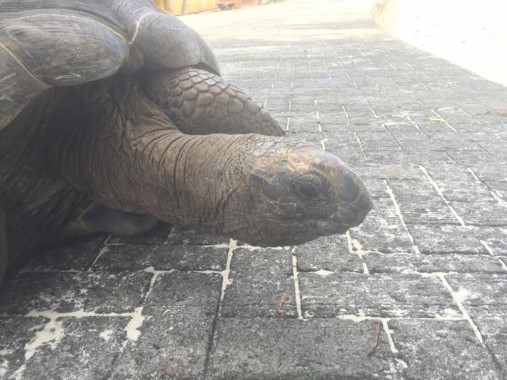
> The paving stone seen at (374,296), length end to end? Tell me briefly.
The span of the paving stone seen at (374,296) along its longest direction is 7.7 in.
